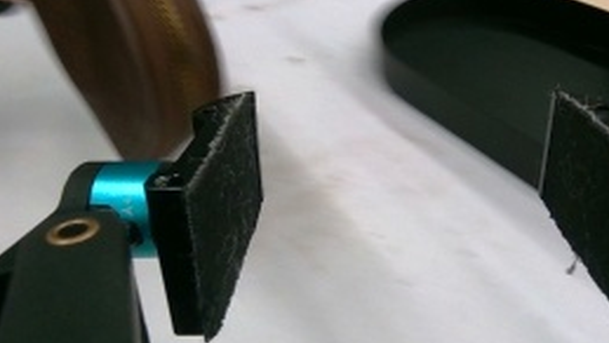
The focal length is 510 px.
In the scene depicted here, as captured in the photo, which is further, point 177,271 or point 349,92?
point 349,92

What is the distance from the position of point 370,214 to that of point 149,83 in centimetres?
14.0

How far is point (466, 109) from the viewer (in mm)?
277

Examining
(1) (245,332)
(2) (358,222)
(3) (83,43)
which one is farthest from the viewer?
(2) (358,222)

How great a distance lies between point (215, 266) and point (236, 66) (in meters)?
0.335

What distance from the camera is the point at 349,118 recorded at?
329 millimetres

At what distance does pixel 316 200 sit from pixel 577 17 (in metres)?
0.245

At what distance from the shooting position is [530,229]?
239mm

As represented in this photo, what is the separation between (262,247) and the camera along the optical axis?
255 millimetres

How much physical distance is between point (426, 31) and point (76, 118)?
269mm

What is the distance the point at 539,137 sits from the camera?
0.945ft

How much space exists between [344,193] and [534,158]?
0.329ft

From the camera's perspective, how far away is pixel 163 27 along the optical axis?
15.4 cm

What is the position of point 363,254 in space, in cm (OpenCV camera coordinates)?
(2.8, 4.0, 24.3)

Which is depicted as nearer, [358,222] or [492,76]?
[358,222]

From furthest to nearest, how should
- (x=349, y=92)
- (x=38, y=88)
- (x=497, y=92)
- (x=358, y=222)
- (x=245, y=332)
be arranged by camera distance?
(x=38, y=88) > (x=349, y=92) > (x=497, y=92) > (x=358, y=222) > (x=245, y=332)

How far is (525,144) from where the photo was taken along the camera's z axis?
0.247 meters

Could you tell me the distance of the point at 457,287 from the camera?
0.220 meters

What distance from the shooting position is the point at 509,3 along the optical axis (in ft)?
1.282

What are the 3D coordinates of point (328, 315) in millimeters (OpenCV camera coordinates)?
(11, 62, 220)

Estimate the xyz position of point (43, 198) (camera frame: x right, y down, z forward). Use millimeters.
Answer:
(-147, 15, 309)

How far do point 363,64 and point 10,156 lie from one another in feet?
0.801

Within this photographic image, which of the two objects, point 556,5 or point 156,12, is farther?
point 556,5
